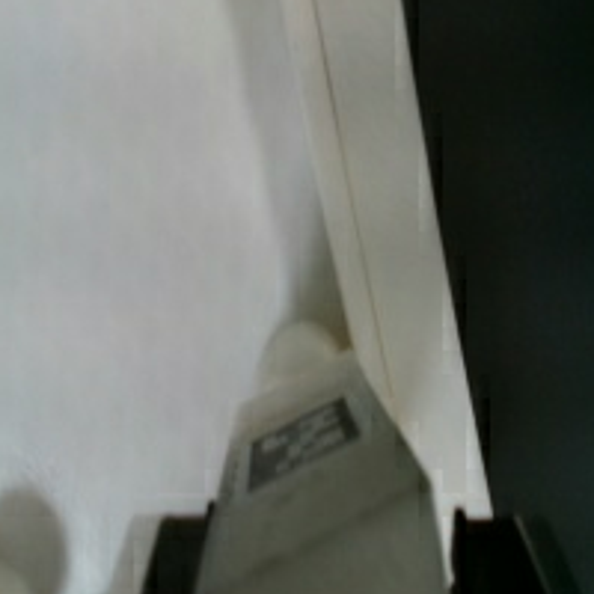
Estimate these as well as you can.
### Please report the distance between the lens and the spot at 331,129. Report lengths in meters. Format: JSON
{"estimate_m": 0.121}

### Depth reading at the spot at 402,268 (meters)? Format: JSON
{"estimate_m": 0.127}

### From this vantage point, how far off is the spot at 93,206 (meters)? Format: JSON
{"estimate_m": 0.145}

